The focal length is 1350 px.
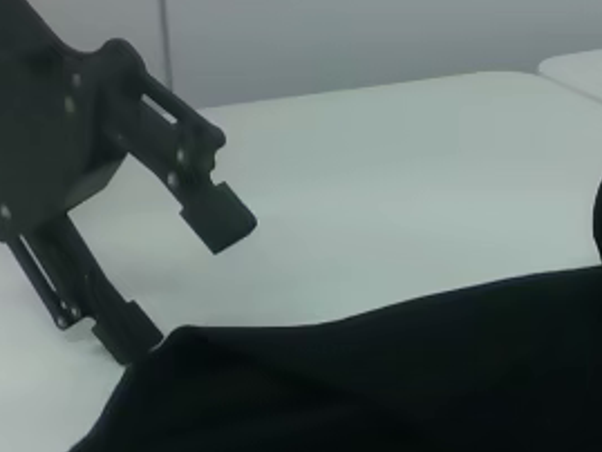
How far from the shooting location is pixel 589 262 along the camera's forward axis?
0.558m

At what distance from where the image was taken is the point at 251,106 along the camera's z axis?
2.618 ft

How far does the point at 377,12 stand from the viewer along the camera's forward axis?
0.864 meters

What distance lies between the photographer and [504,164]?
678 millimetres

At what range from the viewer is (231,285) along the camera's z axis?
1.836 ft

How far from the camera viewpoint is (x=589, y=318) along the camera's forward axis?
49.2 centimetres

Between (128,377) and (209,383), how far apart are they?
0.093ft

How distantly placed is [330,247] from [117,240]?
0.319ft

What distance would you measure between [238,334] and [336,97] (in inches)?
13.14

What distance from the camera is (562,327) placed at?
0.487 m

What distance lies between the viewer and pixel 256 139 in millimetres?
737

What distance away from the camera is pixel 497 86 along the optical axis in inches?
31.92

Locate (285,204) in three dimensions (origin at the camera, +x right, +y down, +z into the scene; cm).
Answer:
(-0.7, -1.0, 64.2)

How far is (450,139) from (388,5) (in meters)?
0.176

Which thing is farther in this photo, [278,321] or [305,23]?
[305,23]

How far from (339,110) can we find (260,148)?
0.077 metres

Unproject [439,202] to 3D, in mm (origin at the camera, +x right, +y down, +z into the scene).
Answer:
(65, -11, 633)

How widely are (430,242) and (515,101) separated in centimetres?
21.7

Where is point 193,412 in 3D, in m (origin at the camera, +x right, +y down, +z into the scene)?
(-0.036, 0.062, 0.448)
